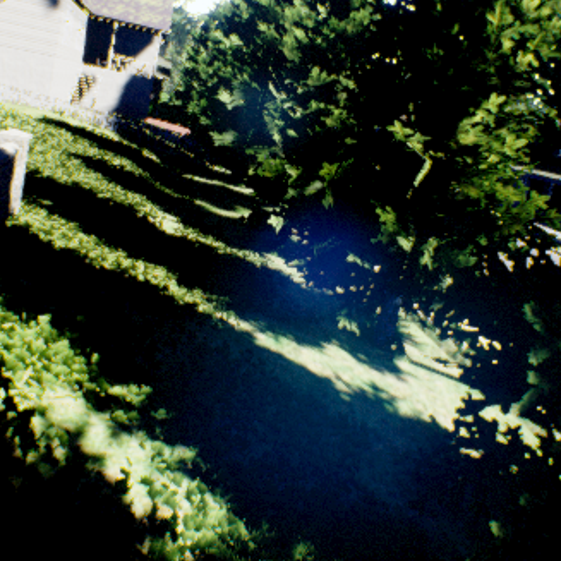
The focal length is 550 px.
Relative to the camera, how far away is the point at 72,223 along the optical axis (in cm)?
1096

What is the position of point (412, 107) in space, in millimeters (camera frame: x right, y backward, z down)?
(2105, -8350, -2754)

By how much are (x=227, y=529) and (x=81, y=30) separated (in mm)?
36532

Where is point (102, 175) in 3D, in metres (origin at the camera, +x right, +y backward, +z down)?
(-5.47, -16.59, -3.25)

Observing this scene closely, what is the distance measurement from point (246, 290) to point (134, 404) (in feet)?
18.7

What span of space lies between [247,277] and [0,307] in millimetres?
6805

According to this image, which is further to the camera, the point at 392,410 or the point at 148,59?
the point at 148,59

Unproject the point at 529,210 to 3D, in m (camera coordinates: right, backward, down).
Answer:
(3.57, -7.77, -1.03)

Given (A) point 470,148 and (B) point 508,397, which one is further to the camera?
(A) point 470,148

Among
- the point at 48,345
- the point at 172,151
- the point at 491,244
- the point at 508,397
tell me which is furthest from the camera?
the point at 172,151

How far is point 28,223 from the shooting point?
10.0 metres

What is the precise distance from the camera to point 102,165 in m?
17.9

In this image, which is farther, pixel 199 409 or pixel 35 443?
pixel 199 409

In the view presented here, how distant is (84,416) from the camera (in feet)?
14.8

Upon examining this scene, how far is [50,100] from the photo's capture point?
25.4 meters

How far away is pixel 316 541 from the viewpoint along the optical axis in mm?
4390

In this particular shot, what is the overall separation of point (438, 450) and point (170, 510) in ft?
10.1

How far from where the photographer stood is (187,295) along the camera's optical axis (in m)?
9.14

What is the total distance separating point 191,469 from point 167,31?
123 ft

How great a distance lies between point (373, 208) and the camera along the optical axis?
8.74 meters

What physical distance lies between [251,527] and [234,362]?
9.95ft

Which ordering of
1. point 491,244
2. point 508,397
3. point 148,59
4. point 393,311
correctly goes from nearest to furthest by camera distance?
point 491,244 < point 508,397 < point 393,311 < point 148,59

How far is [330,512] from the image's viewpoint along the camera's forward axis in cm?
477
